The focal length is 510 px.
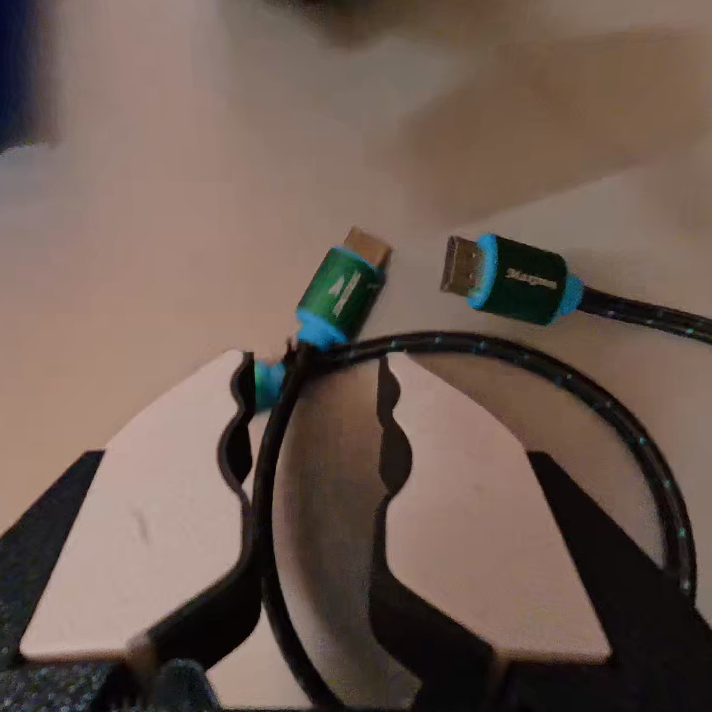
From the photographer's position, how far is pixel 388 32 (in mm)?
203

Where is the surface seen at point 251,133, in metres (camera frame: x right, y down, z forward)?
(-0.041, -0.082, 0.200)

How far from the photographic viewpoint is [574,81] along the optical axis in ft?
0.635

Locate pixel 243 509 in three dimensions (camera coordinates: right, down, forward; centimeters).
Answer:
(-1.8, 2.4, 7.7)

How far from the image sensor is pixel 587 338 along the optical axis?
176 millimetres

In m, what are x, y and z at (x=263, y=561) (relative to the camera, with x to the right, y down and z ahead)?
(-0.030, 0.067, 0.157)

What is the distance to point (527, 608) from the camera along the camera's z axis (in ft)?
0.215

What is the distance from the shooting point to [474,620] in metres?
0.063

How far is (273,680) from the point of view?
0.160 metres

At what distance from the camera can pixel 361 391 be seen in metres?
0.178

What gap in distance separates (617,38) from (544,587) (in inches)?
7.81

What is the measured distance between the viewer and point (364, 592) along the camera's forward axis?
16.4 cm

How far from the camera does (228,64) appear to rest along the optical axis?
206 mm
